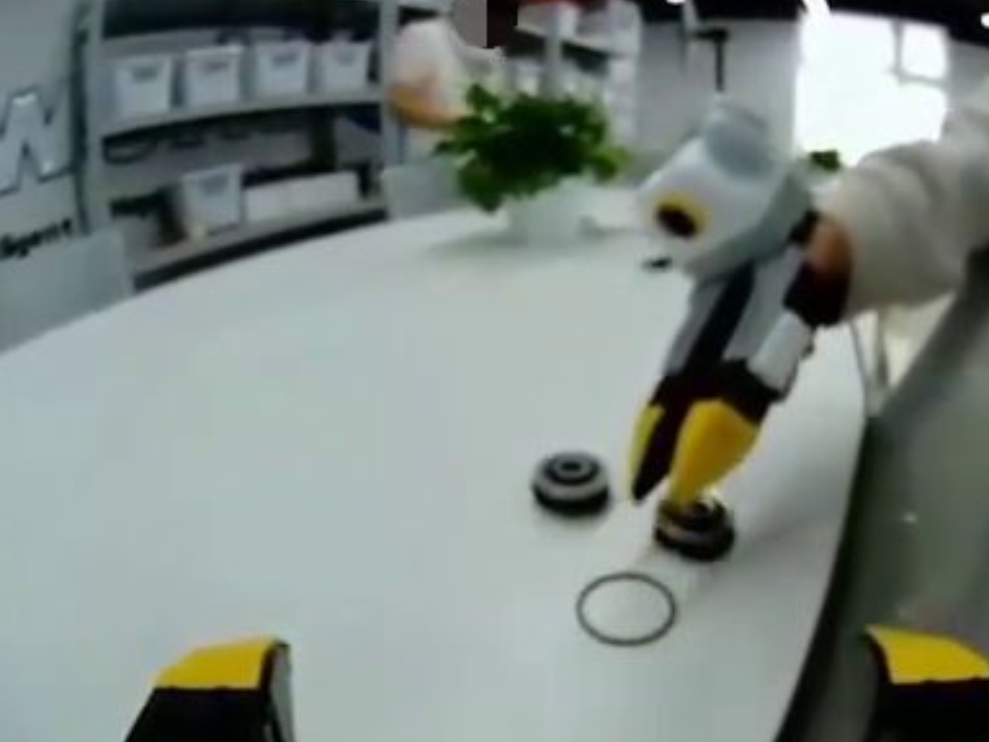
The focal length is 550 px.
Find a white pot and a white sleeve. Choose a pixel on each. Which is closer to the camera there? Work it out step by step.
White pot: pixel (544, 220), depth: about 96.7 cm
White sleeve: pixel (918, 220), depth: about 25.4 cm
Comparison: 25.4 < 96.7
Closer: white sleeve
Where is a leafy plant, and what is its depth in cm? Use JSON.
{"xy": [516, 145], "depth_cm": 87.5}
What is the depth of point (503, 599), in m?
0.238
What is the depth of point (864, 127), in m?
4.025
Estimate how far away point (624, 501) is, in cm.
30.5
